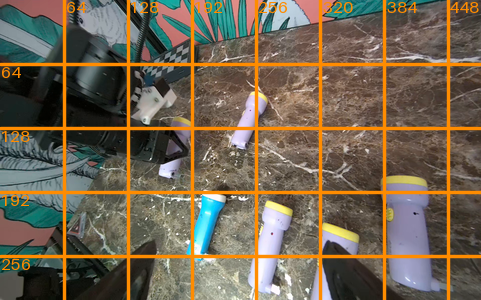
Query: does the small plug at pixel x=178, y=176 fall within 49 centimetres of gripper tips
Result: Yes.
